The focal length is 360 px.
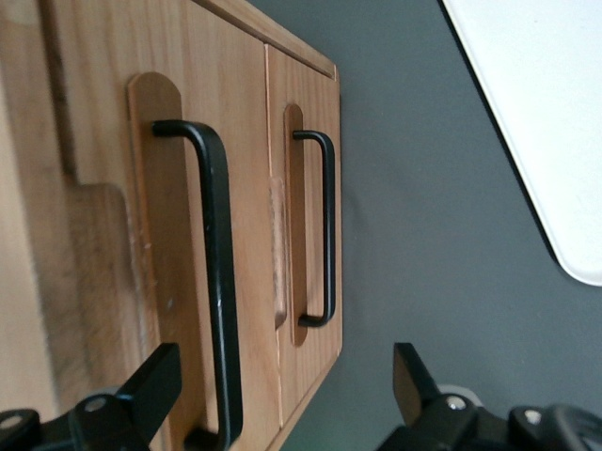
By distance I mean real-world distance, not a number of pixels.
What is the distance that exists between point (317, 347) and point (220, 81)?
0.905 feet

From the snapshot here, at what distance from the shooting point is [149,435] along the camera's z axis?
0.12 meters

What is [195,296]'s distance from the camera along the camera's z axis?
0.20 meters

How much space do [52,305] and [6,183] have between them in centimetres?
4.6

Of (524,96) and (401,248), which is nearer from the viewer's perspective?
(524,96)

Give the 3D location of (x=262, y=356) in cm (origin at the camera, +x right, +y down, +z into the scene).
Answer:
(-3.2, 10.0, 27.6)

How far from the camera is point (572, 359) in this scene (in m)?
0.36

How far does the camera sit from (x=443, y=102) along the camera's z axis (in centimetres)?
37.3

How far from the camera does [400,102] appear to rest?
390mm

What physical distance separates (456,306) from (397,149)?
0.614 ft

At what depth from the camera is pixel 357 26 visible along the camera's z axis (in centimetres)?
39.3

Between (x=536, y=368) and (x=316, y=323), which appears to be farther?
(x=536, y=368)

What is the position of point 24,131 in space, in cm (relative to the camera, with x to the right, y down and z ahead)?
(-9.6, -3.2, 12.2)

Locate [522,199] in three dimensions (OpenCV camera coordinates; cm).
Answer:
(21.7, -2.6, 35.9)

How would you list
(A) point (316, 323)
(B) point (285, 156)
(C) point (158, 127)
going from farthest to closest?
1. (A) point (316, 323)
2. (B) point (285, 156)
3. (C) point (158, 127)

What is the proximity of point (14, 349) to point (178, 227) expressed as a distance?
8.1cm

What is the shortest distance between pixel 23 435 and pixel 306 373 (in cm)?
28.7

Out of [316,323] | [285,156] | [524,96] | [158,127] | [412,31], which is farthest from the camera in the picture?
[412,31]

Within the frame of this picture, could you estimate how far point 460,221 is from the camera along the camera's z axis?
1.267ft

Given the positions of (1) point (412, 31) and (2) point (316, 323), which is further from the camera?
(1) point (412, 31)

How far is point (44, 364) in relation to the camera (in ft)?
0.43

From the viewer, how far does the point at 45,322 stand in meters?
0.13

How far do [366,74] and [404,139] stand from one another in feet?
0.28
